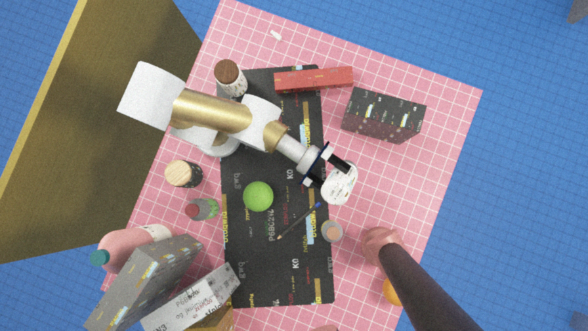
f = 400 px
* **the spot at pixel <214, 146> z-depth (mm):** 1013
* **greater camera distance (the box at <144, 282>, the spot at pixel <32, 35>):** spot at pixel <32, 35>
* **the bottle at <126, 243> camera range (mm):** 784
